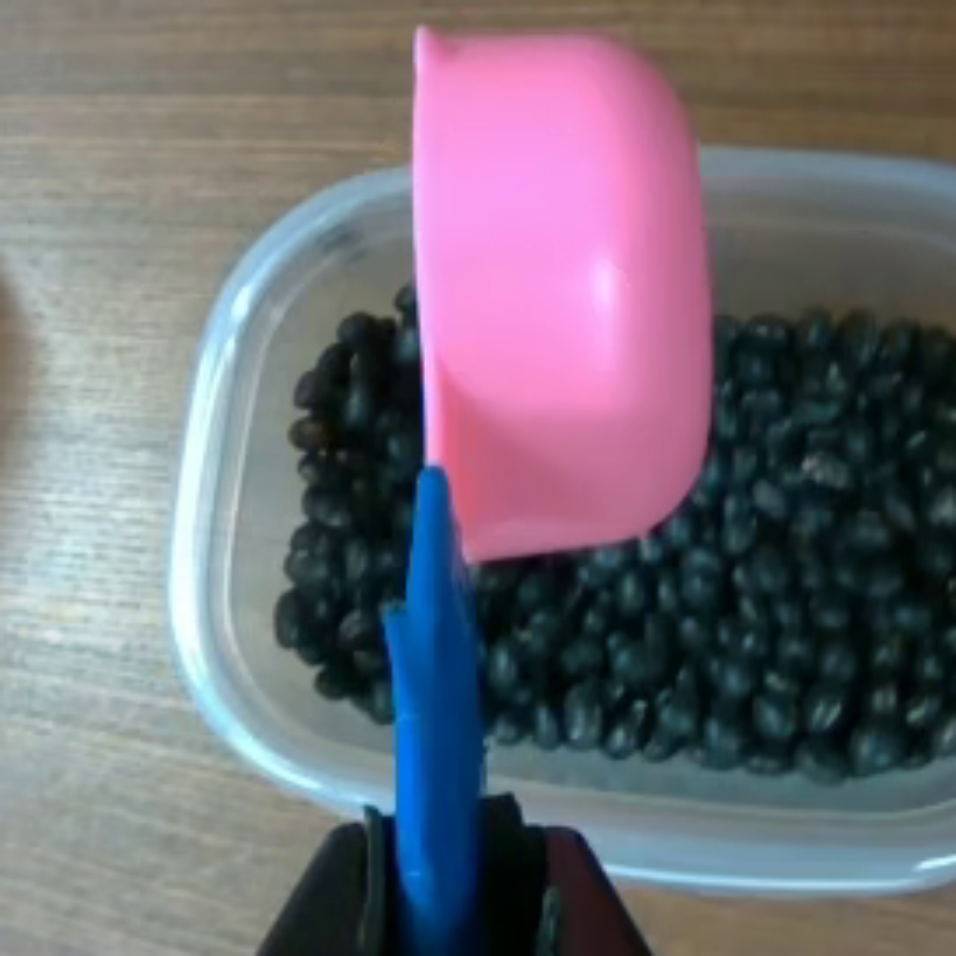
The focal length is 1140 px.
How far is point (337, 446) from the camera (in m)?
0.230
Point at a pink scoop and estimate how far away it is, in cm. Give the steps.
Pixel: (558, 176)
Edge pixels: (422, 296), (708, 282)
Apparent span = sqrt((708 - 422)^2 + (296 - 282)^2) = 286 px
Actual span: about 3.3 cm
Distance = focal length * actual span / apparent span = 1140 * 3.3 / 286 = 13.2 cm
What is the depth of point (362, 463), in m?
0.230
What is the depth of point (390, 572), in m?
0.224
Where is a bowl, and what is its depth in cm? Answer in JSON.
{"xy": [845, 229], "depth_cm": 19.4}
